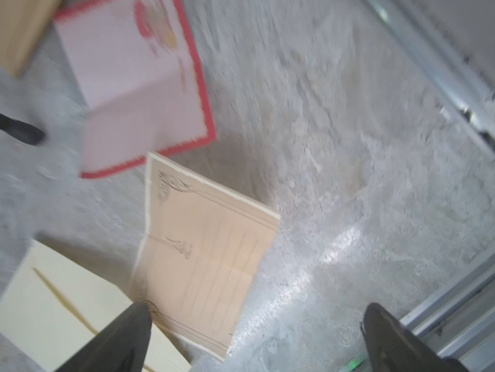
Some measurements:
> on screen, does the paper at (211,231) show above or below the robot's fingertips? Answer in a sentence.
In the photo, the paper at (211,231) is above the robot's fingertips.
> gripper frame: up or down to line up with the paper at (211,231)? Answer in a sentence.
It's down in the gripper's frame.
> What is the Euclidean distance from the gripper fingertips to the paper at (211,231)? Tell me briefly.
approx 14.6 centimetres
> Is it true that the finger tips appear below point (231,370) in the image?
No.
